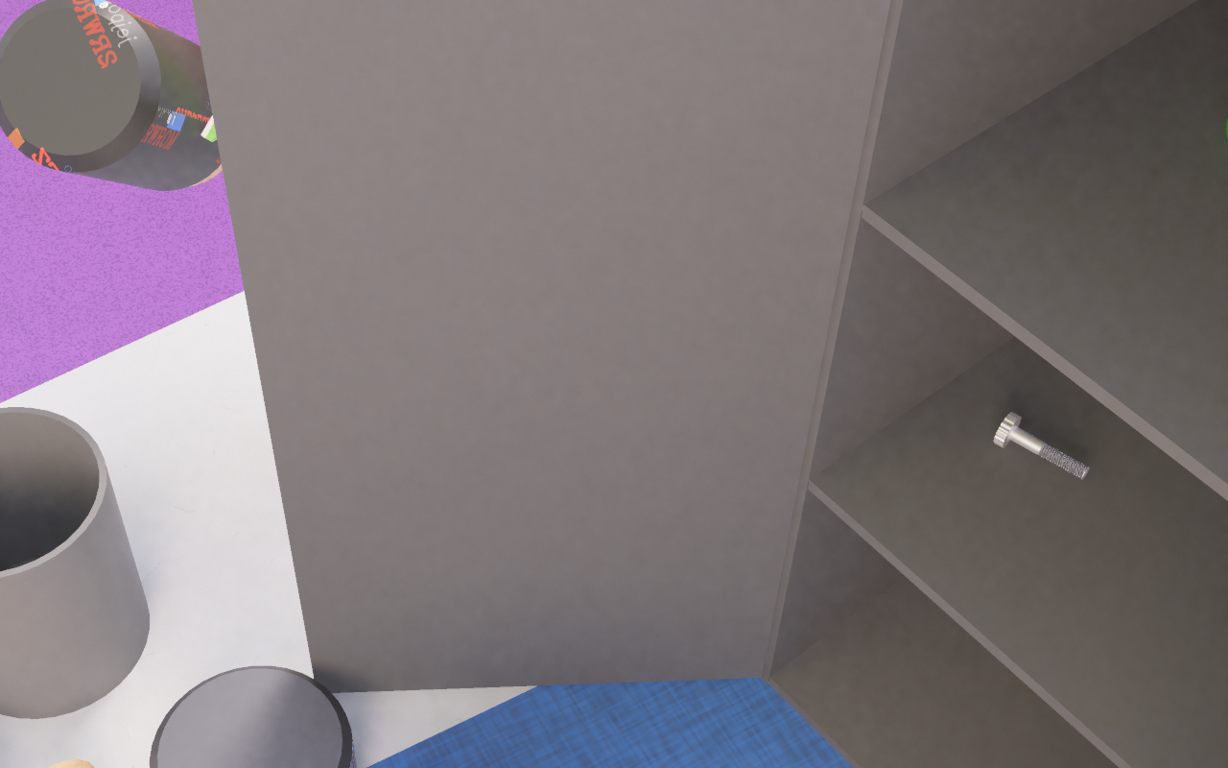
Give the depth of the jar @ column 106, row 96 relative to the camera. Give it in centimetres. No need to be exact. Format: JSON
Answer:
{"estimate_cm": 67}
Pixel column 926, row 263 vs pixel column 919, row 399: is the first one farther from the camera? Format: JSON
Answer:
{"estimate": false}
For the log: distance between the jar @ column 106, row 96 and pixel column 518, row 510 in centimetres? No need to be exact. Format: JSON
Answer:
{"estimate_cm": 22}
